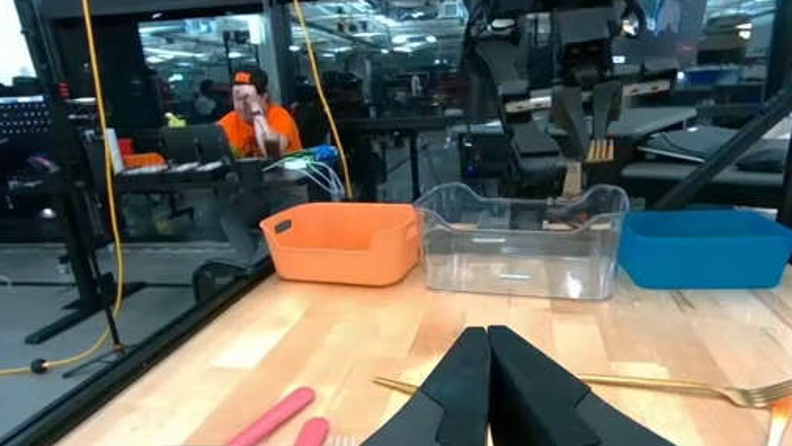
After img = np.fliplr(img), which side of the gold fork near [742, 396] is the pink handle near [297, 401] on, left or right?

right

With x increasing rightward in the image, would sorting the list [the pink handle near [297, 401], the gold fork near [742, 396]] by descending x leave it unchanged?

no

